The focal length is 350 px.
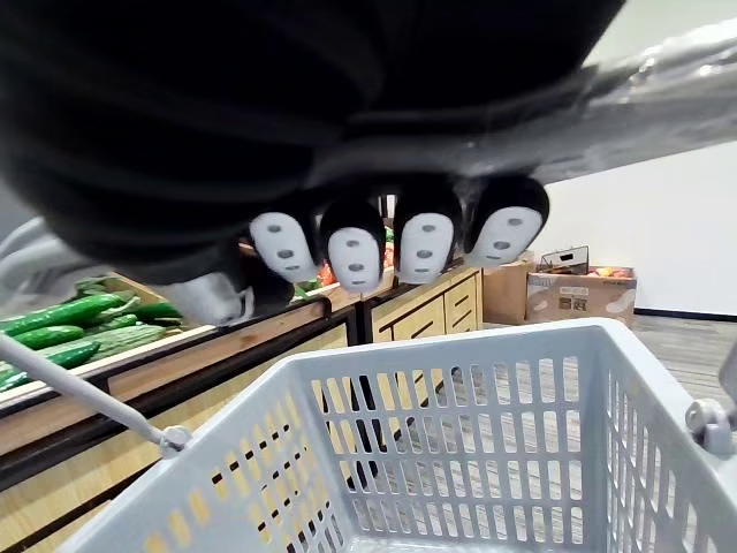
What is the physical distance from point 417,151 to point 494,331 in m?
0.220

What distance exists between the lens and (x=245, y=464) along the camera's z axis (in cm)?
22.9

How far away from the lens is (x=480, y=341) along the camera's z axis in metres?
0.262

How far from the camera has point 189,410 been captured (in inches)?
24.21

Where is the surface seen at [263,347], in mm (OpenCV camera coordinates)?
(-210, 125, 754)

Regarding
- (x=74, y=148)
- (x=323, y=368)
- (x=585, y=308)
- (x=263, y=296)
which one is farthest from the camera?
(x=585, y=308)

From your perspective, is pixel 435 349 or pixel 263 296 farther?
pixel 435 349

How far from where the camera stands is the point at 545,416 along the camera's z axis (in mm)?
263

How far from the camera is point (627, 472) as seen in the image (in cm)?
16.0

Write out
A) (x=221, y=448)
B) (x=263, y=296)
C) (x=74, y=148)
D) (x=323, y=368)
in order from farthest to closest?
(x=323, y=368), (x=221, y=448), (x=263, y=296), (x=74, y=148)

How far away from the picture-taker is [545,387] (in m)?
0.256

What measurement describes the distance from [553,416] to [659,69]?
252 mm

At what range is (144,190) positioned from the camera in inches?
2.40

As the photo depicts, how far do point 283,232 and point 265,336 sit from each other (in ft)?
2.324

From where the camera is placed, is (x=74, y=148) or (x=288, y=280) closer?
(x=74, y=148)

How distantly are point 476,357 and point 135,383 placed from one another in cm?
49.5

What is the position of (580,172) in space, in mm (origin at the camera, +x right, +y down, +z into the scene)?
(48, -25, 75)

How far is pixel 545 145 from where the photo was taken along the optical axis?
67mm

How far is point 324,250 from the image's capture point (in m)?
0.082

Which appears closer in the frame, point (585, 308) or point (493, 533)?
point (493, 533)

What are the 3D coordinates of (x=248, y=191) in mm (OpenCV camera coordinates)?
(-21, -19, 66)

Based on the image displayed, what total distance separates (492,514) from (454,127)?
11.91 inches
